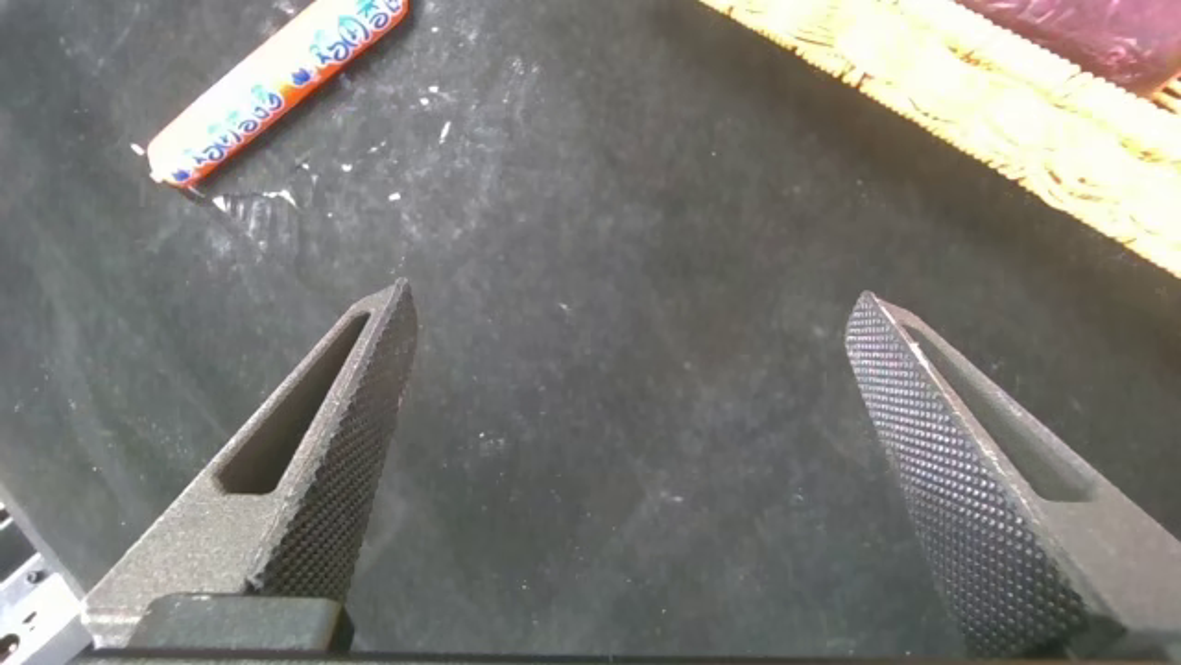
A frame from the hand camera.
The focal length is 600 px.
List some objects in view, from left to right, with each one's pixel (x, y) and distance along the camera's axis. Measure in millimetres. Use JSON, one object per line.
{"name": "orange candy tube", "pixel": [327, 36], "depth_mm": 291}
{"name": "yellow wicker basket", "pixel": [1100, 154], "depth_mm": 174}

